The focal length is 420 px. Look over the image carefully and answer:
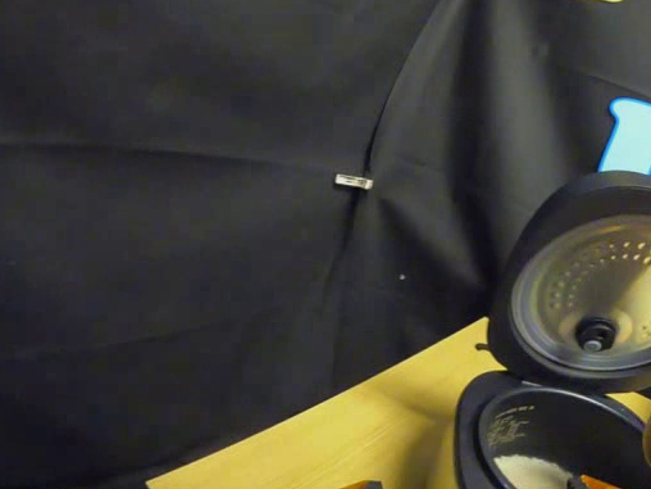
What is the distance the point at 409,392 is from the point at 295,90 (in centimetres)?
66.3

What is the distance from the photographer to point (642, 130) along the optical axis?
63.5cm

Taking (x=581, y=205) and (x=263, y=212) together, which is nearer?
(x=581, y=205)

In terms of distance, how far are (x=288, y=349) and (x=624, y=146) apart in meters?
0.974

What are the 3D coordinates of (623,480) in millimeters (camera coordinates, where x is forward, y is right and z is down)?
(264, 281, 273)

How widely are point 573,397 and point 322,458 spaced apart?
0.293 meters

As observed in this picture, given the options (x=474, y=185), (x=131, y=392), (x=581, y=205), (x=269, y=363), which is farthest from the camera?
(x=269, y=363)

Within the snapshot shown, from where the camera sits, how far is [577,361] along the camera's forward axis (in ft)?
1.114

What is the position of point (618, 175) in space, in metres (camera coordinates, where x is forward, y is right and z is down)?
(0.253, 0.216, -0.070)

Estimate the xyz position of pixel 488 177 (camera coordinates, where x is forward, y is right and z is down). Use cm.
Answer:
(85.8, 35.4, -17.8)

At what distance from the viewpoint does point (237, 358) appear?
3.027ft

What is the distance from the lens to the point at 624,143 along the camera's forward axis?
0.665 m

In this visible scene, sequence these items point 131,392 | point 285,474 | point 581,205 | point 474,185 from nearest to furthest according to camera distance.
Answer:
point 581,205 < point 285,474 < point 131,392 < point 474,185

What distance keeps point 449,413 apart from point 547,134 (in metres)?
0.697

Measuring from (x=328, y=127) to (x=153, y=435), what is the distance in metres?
0.852

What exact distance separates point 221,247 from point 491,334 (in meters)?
0.588

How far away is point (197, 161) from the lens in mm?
703

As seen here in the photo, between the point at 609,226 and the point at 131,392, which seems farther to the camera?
the point at 131,392

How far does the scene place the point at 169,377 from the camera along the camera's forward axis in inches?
31.22

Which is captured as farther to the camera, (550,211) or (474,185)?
(474,185)

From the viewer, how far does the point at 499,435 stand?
357 mm

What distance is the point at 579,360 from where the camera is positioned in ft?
1.109

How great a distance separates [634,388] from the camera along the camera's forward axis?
1.048ft
